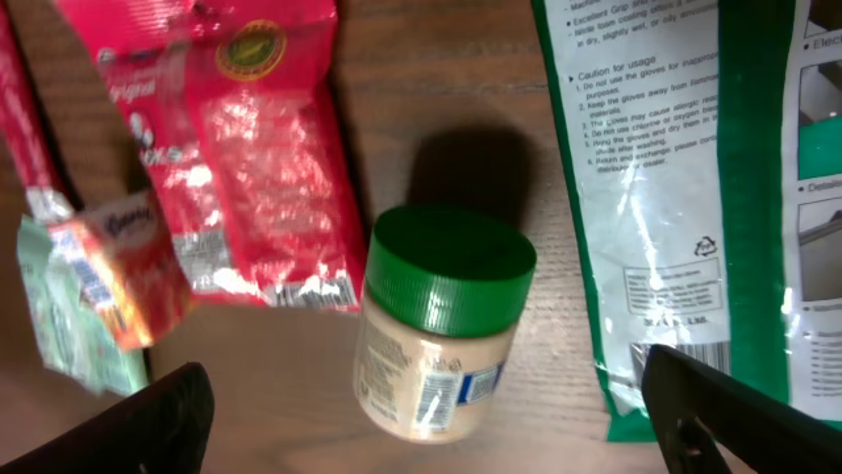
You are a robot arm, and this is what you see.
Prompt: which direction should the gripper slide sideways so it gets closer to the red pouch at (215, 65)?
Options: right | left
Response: left

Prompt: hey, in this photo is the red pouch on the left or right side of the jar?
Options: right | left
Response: left

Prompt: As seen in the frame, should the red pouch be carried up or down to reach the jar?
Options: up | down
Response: down

